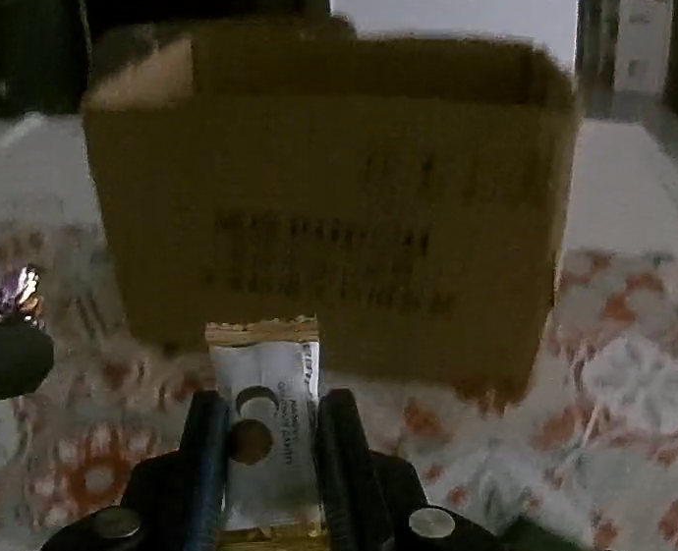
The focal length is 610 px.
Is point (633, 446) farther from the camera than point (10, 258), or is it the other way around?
point (10, 258)
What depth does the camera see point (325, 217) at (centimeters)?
26.7 centimeters
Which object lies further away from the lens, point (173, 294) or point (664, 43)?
point (664, 43)
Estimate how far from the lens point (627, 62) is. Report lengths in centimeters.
306.2 centimeters
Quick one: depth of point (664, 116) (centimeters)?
288.5 centimeters
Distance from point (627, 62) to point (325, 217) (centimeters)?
347.1 centimeters
